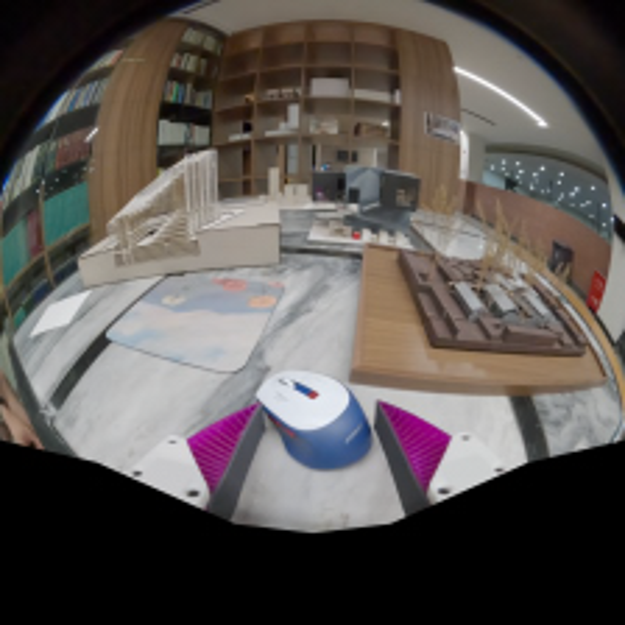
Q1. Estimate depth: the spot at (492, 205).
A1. 174.7 inches

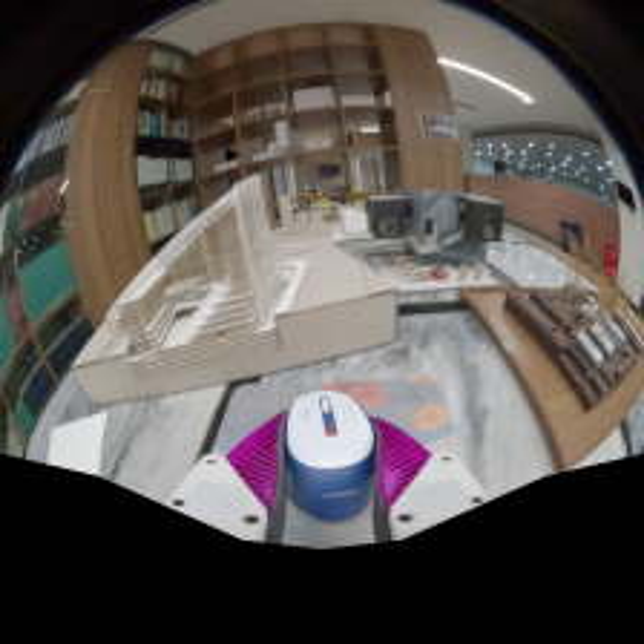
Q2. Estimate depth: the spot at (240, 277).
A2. 10.8 inches

